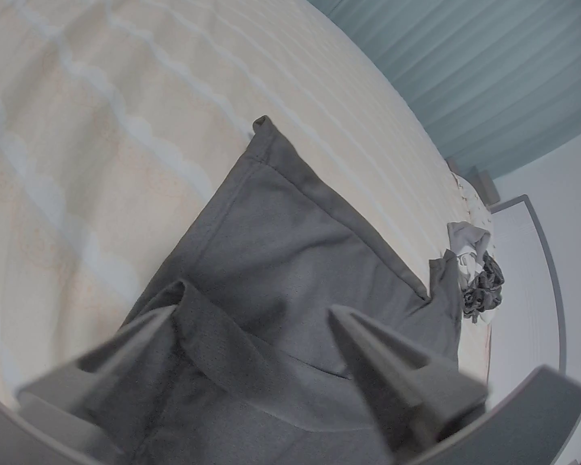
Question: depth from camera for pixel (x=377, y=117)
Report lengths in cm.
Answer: Estimated at 45.8 centimeters.

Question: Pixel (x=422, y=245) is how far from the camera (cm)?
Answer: Roughly 37.9 centimeters from the viewpoint.

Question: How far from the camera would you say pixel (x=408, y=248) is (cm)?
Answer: Pixel (x=408, y=248) sits about 32.4 centimeters away.

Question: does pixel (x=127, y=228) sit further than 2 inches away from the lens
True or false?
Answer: True.

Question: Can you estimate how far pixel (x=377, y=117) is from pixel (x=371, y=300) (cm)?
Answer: Approximately 44.2 centimeters.

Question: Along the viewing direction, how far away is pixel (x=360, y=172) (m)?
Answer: Its depth is about 0.287 meters.

